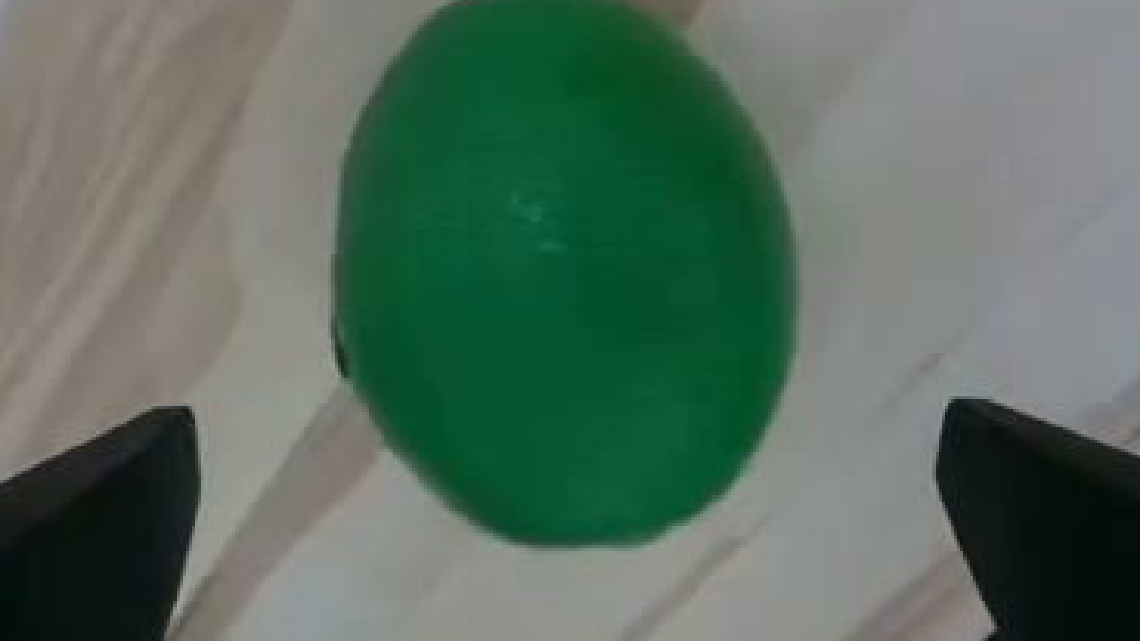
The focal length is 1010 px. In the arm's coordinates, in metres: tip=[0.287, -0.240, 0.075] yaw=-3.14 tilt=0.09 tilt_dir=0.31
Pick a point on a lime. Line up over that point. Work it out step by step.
Lime: at (562, 261)
Where the gripper would land: (570, 355)
Offset right in the picture ≈ -0.001 m
Offset up in the picture ≈ 0.013 m
Picture right, in the arm's axes = (cos(yaw), sin(yaw)) = (cos(-3.14), sin(-3.14)) = (-1.000, -0.002)
Picture up, in the arm's axes = (-sin(yaw), cos(yaw)) = (0.002, -1.000)
Move = offset right * picture right + offset up * picture up = -0.001 * (-1.000, -0.002) + 0.013 * (0.002, -1.000) = (0.001, -0.013) m
New position = tip + move = (0.287, -0.240) + (0.001, -0.013) = (0.288, -0.253) m
Length of the move = sqrt(0.001^2 + (-0.013)^2) = 0.013 m
Lined up before the move (within 0.02 m)? 0.013 < 0.02, so yes
